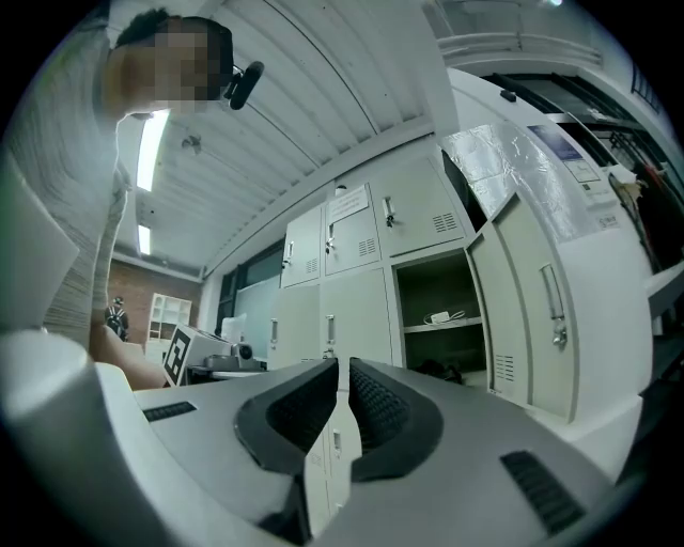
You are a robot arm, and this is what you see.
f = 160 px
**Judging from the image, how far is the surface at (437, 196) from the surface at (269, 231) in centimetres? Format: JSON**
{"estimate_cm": 240}

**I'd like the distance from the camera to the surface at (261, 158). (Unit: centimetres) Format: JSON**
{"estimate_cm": 149}

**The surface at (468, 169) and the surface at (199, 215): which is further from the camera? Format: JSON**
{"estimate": "surface at (199, 215)"}

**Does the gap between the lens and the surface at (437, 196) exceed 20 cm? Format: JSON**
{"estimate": true}

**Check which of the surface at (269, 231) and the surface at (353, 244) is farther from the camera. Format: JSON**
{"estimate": "surface at (269, 231)"}

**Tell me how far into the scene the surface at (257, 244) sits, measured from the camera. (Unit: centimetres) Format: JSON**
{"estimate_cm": 264}

